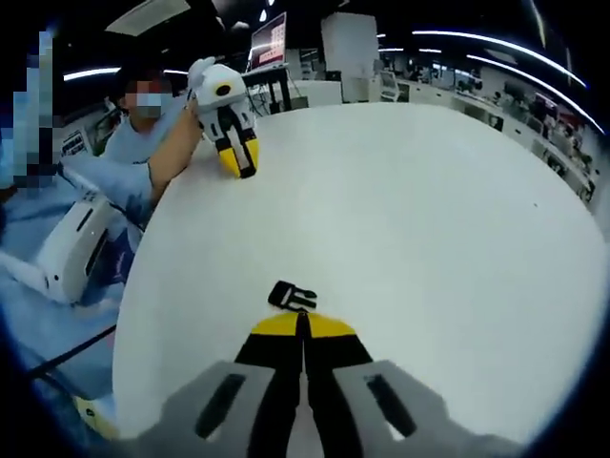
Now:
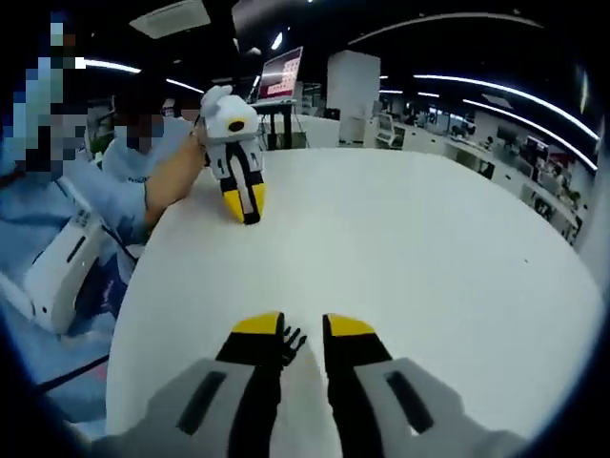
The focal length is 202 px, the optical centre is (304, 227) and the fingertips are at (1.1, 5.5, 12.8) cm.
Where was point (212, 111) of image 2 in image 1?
[198, 81]
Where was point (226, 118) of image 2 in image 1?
[212, 85]
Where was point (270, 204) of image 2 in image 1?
[266, 158]
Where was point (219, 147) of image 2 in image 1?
[211, 113]
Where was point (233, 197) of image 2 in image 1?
[228, 154]
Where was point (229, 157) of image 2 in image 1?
[221, 121]
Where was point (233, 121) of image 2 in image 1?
[219, 86]
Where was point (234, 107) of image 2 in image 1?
[219, 74]
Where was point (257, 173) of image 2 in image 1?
[250, 130]
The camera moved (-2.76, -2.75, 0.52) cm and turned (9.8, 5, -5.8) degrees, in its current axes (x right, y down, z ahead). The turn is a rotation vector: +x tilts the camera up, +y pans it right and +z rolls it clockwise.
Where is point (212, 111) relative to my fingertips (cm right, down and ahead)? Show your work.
Same point in image 1: (198, 81)
Lens distortion: too large to triangulate
Depth by eye ≈ 21.0 cm
Right of the camera ≈ -12.0 cm
Down from the camera ≈ -15.0 cm
From the fingertips = (right, down, depth) − fingertips = (-12.0, -15.0, 21.0) − (1.1, 5.5, 12.8) = (-13.1, -20.5, 8.2) cm
Is that point where the fingertips would close? no
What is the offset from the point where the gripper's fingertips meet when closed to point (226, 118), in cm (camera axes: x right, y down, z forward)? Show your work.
Same point in image 1: (212, 85)
Lens distortion: too large to triangulate
Depth by eye ≈ 21.8 cm
Right of the camera ≈ -10.0 cm
Down from the camera ≈ -13.9 cm
From the fingertips = (right, down, depth) − fingertips = (-10.0, -13.9, 21.8) − (1.1, 5.5, 12.8) = (-11.1, -19.4, 9.0) cm
Is that point where the fingertips would close? no
